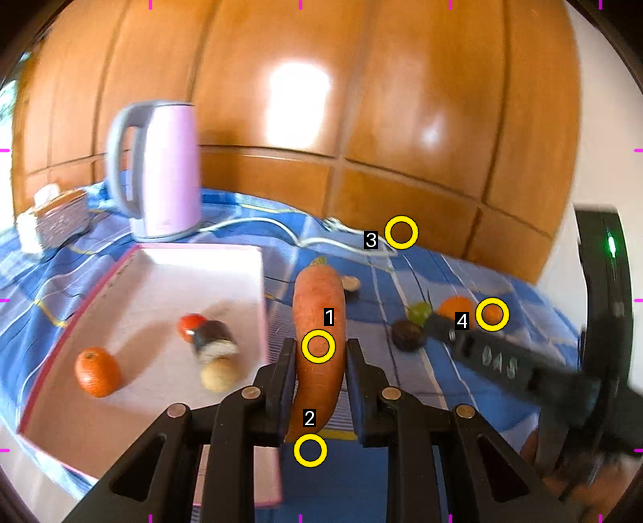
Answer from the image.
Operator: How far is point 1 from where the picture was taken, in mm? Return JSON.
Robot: {"estimate_mm": 108}
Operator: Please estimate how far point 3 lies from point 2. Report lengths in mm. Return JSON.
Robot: {"estimate_mm": 538}
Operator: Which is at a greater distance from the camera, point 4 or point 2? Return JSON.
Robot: {"estimate": "point 4"}
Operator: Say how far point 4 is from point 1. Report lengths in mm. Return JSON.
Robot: {"estimate_mm": 362}
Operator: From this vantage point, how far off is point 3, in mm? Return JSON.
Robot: {"estimate_mm": 578}
